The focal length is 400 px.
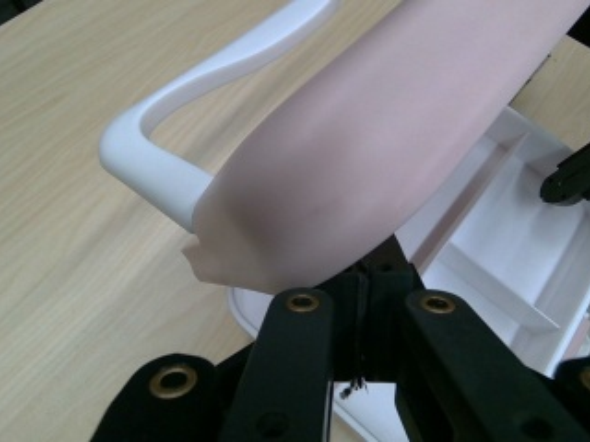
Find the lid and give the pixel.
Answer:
(384,120)

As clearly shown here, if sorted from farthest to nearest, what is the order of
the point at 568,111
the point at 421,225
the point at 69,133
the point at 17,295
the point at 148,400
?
the point at 568,111, the point at 69,133, the point at 17,295, the point at 421,225, the point at 148,400

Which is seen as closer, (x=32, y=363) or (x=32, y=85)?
(x=32, y=363)

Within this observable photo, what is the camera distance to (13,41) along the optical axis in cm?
41.6

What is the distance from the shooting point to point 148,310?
32.1cm

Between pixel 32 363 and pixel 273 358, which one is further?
pixel 32 363

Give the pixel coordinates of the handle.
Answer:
(172, 166)

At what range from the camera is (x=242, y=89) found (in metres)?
0.410

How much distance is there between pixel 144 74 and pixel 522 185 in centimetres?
36.1

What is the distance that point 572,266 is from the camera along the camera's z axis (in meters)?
0.238

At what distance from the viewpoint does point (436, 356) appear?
60 mm

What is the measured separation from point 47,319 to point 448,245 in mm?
298

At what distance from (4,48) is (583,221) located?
0.534 m

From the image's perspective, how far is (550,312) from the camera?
224mm

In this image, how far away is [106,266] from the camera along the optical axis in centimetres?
33.2

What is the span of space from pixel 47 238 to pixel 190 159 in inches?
5.31

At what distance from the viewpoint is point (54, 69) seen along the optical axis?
1.329 feet

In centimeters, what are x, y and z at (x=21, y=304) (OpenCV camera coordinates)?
(-21.1, 6.5, 31.6)

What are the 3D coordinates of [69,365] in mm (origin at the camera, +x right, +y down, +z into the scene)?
(-167, 107, 302)
